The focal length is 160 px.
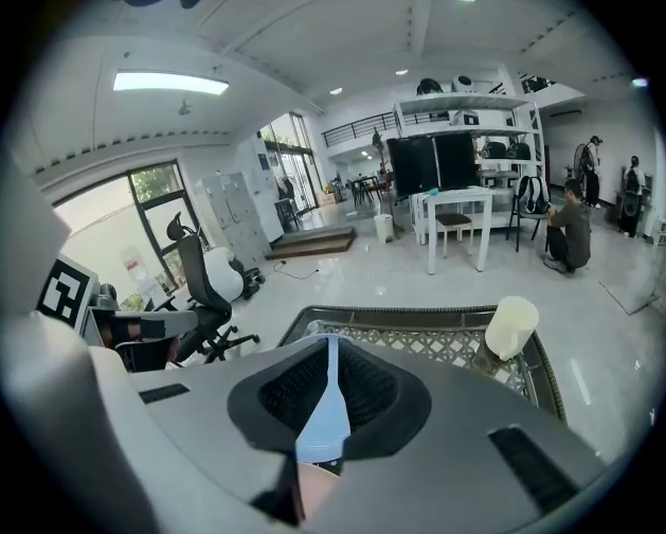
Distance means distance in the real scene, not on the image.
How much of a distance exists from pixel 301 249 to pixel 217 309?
193.1cm

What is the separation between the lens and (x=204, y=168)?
221.8 centimetres

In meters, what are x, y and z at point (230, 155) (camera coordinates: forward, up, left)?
(2.638, 2.363, 2.207)

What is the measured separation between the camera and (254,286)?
81.91 inches

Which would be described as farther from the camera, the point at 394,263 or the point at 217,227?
the point at 217,227

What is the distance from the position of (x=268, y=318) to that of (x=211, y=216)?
2.011 metres

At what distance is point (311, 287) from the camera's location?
183.5 cm

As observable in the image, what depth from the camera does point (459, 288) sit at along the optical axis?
1.144m

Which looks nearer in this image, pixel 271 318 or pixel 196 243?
pixel 196 243

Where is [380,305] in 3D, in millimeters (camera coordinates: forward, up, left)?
(1296, -328, -400)

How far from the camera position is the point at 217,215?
221.1 cm

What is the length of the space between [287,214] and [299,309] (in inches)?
130.77

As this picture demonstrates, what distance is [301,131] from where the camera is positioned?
200.36 inches

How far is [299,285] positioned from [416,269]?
53.89 inches

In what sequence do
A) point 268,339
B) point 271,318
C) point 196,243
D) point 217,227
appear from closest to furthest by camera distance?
point 196,243, point 268,339, point 271,318, point 217,227

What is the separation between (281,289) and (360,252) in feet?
3.936

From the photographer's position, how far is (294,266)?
98.11 inches

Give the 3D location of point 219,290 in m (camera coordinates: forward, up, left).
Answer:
(1.588, -0.275, 1.279)

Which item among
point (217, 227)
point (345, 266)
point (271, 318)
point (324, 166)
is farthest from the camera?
point (324, 166)

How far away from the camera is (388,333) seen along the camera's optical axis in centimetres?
35.4

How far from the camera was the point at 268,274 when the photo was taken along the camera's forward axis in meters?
2.480

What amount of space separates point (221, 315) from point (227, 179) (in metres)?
2.498

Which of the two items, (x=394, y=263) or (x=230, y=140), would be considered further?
(x=230, y=140)
